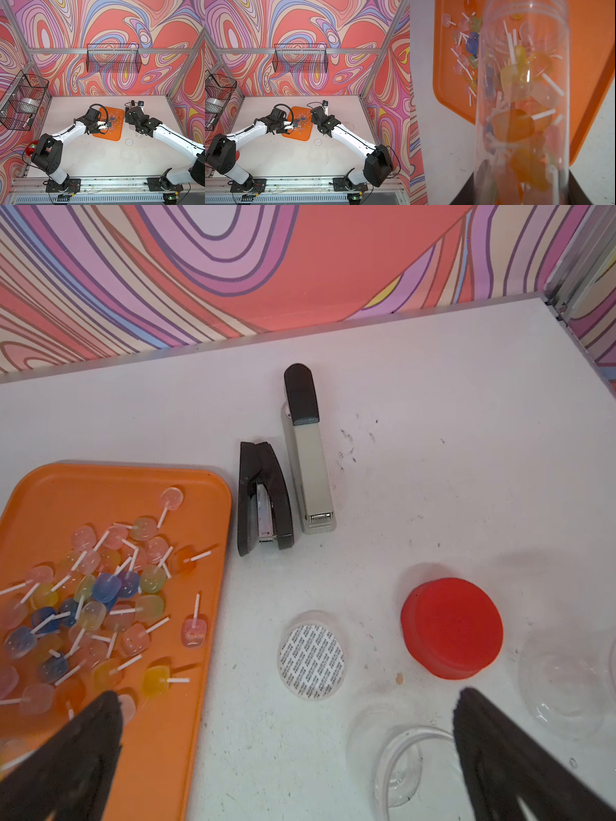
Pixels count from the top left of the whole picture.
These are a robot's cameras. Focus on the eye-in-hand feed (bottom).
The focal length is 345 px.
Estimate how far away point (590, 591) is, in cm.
29.6
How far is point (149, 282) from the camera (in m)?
0.402
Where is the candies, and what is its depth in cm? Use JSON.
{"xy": [99, 593], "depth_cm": 29.5}
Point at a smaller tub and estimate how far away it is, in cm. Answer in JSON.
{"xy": [401, 759], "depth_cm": 25.2}
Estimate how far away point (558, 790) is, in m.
0.062
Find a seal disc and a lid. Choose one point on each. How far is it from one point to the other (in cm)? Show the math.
Seal disc: at (312, 654), depth ~ 28.2 cm
Lid: at (451, 627), depth ~ 26.0 cm
Gap across the image ~ 10.7 cm
Depth gap = 28.2 - 26.0 = 2.2 cm
Total distance = sqrt(gap across the image**2 + depth gap**2) = sqrt(10.7**2 + 2.2**2) = 10.9 cm
